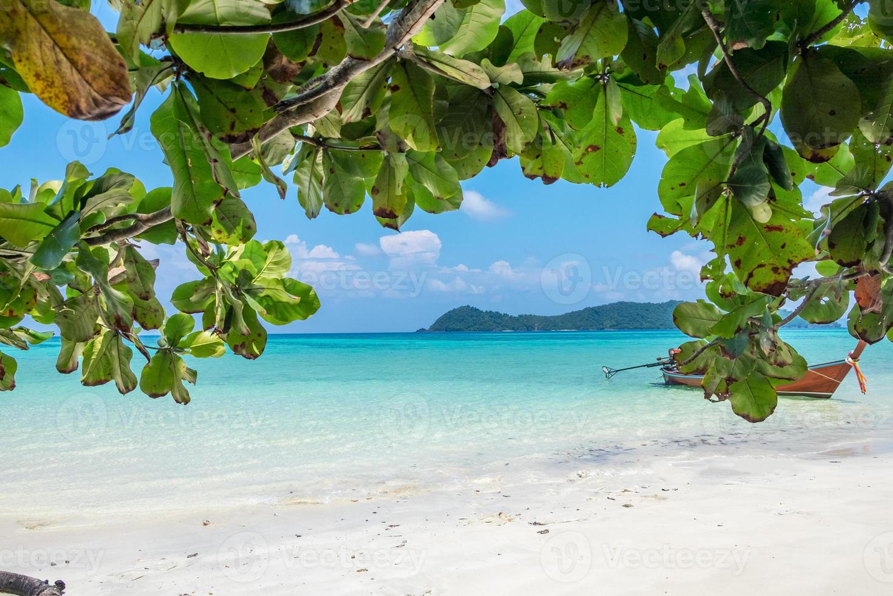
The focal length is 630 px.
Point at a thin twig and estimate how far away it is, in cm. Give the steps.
Location: (735, 72)
Edge pixels: (704, 5), (765, 129)
Span in the image = √((765 − 704)² + (129 − 5)²) = 138 px
Physical span ≈ 18.1 cm
Depth = focal length × physical span ÷ span in the image = 630 × 18.1 ÷ 138 = 82.6 cm
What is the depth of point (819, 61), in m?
0.84
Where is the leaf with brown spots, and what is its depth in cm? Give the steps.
Location: (760, 247)
Edge pixels: (717, 211), (792, 270)
Span in the image = √((792 − 717)² + (270 − 211)²) = 95 px
Physical span ≈ 15.4 cm
Depth = focal length × physical span ÷ span in the image = 630 × 15.4 ÷ 95 = 102.1 cm
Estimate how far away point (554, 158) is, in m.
1.29
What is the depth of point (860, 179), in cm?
107.7
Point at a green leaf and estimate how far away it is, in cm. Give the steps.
Location: (188, 160)
Edge pixels: (171, 92), (206, 224)
Span in the image = √((206 − 171)² + (224 − 92)²) = 137 px
Physical span ≈ 19.9 cm
Depth = focal length × physical span ÷ span in the image = 630 × 19.9 ÷ 137 = 91.5 cm
